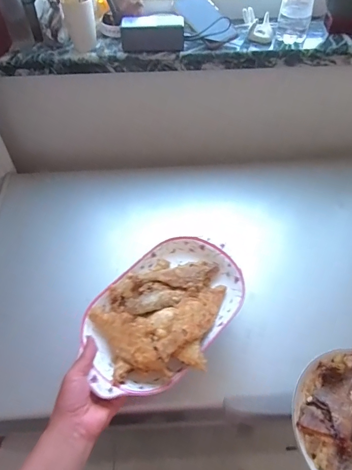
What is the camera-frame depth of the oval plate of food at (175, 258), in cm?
54.4
